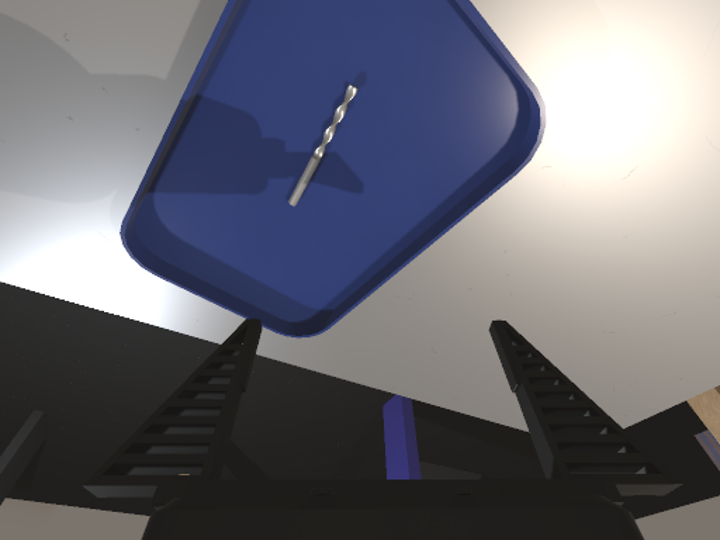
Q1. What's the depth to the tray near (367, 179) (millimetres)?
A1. Roughly 195 millimetres.

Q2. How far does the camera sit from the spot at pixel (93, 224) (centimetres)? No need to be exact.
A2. It's about 22 centimetres away.

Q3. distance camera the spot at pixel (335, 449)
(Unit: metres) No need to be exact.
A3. The camera is 2.46 metres from the spot at pixel (335, 449).

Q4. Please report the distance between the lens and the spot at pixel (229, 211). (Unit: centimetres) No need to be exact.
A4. The spot at pixel (229, 211) sits about 21 centimetres away.

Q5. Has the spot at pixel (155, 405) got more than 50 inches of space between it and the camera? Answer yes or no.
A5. Yes

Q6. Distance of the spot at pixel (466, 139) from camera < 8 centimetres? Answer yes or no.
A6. No

